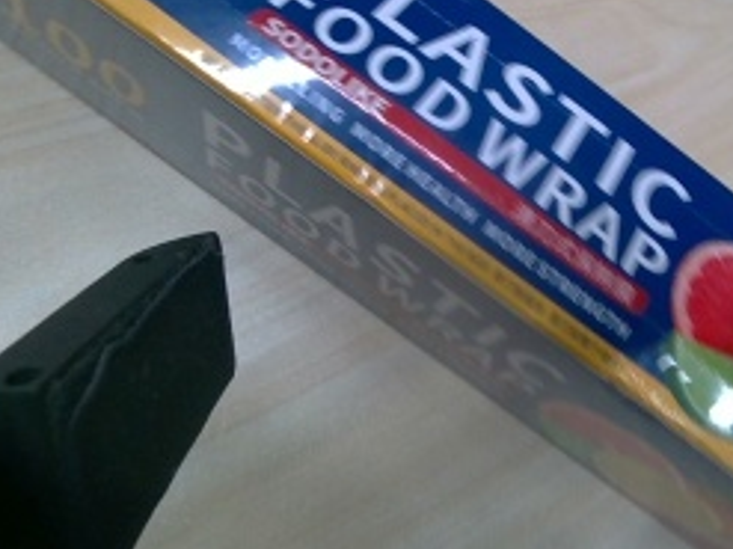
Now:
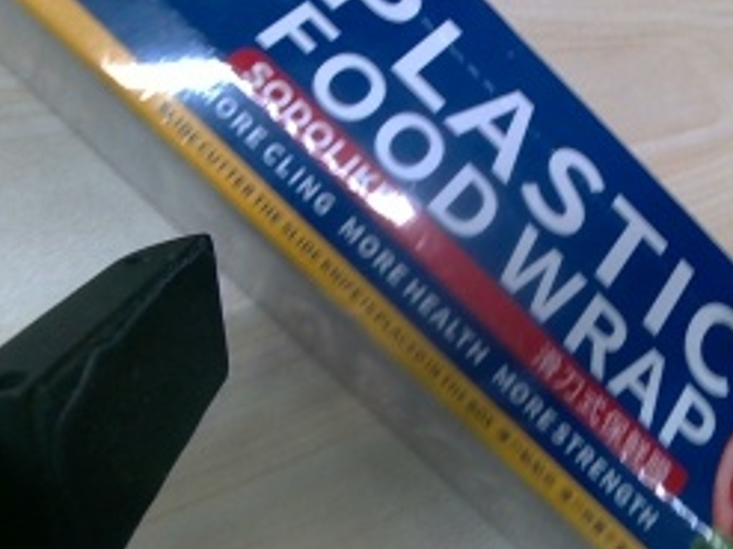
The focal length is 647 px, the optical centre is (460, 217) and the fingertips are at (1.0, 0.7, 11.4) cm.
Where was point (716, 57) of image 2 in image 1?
[648, 13]
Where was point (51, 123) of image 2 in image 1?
[98, 123]
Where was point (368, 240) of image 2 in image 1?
[374, 138]
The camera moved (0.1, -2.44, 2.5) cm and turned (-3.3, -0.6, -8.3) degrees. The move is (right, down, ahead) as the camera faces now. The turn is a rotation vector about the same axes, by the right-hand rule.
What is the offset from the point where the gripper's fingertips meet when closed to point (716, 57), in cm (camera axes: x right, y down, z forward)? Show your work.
Match in image 1: (648, 13)
Lens distortion: small
Without the rotation = (648, 13) rotated by (3.3, 0.6, 8.3) degrees = (690, 1)
Parallax in y = 1 - 57 = -56 px
Pixels from centre = 1 - 217 = -216 px
Depth = (focal length * move down - pixels from centre * move ahead) / parallax = (647 * (-2.44) - (-216) * 2.5) / (-56) = (-1578.68 - (-540)) / (-56) = -1038.68 / (-56) = 18.5 cm
Right of the camera = (x - centre x) * depth / focal length = (716 - 460) * 18.5 / 647 = 7.3 cm
Down from the camera = (y - centre y) * depth / focal length = (57 - 217) * 18.5 / 647 = -4.6 cm
From the fingertips = (right, down, depth) - fingertips = (7.3, -4.6, 18.5) - (1.0, 0.7, 11.4) = (6.3, -5.3, 7.1) cm
If I closed now, would that point be between the fingertips? no
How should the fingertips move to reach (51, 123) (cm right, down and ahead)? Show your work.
Match in image 1: (98, 123)
Lens distortion: small
Without the rotation = (98, 123) rotated by (3.3, 0.6, 8.3) degrees = (123, 34)
Parallax in y = 34 - 123 = -89 px
Pixels from centre = 34 - 217 = -183 px
Depth = (focal length * move down - pixels from centre * move ahead) / parallax = (647 * (-2.44) - (-183) * 2.5) / (-89) = (-1578.68 - (-457.5)) / (-89) = -1121.18 / (-89) = 12.6 cm
Right of the camera = (x - centre x) * depth / focal length = (51 - 460) * 12.6 / 647 = -8.0 cm
Down from the camera = (y - centre y) * depth / focal length = (123 - 217) * 12.6 / 647 = -1.8 cm
From the fingertips = (right, down, depth) - fingertips = (-8.0, -1.8, 12.6) - (1.0, 0.7, 11.4) = (-9.0, -2.5, 1.2) cm
If I closed now, would that point be between the fingertips? no
